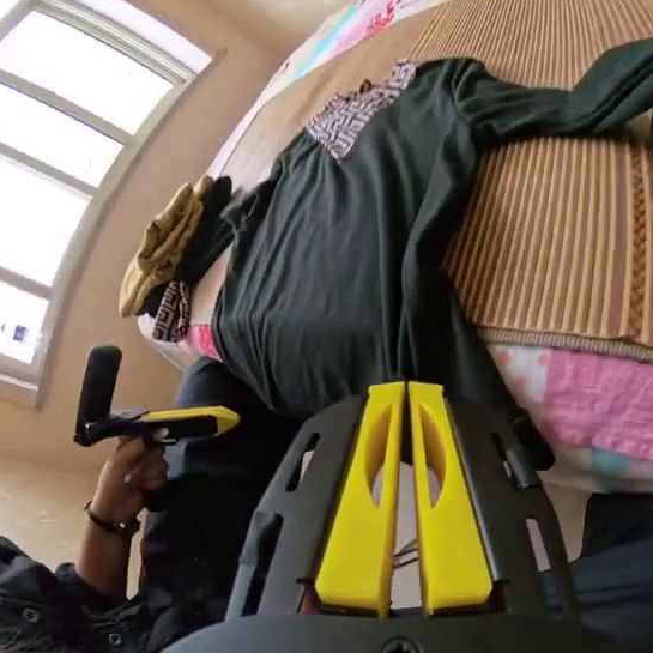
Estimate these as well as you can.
Prompt: how much further is point [301, 144] than point [532, 355] from the cam
Roughly is fine.
Response: 18 inches

Prompt: how much further is point [652, 378] than point [481, 634] from the cam
Roughly is fine.
Response: 5 inches

Prompt: how much further is point [242, 521] than point [594, 357] from the cam
Roughly is fine.
Response: 11 inches

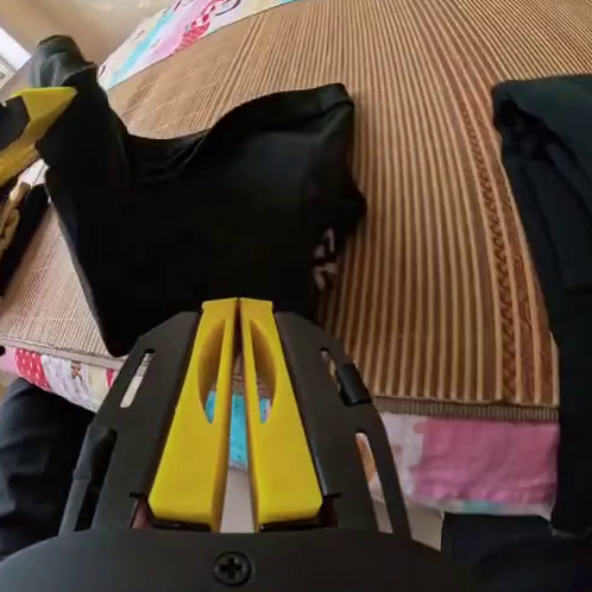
Prompt: how much further is point [7, 247] than point [495, 407] from the cam
Roughly is fine.
Response: 15 inches

Prompt: how much further is point [470, 238] than point [485, 445] from the cam
Roughly is fine.
Response: 3 inches

Prompt: how much further is point [211, 101] than point [493, 379] from the cam
Roughly is fine.
Response: 13 inches

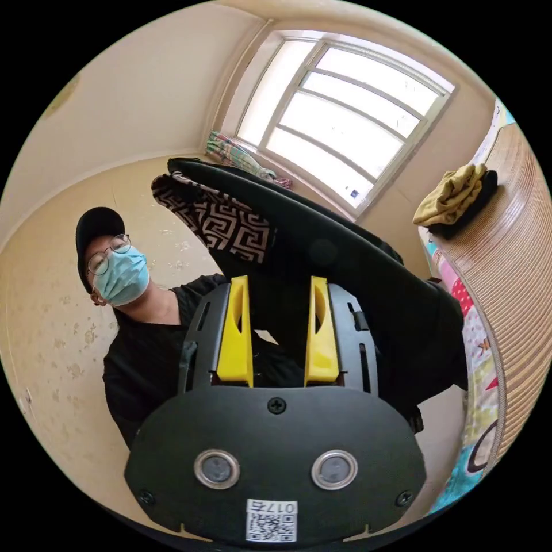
Prompt: how much further is point [402, 253] than point [238, 407] from the cam
Roughly is fine.
Response: 55 inches

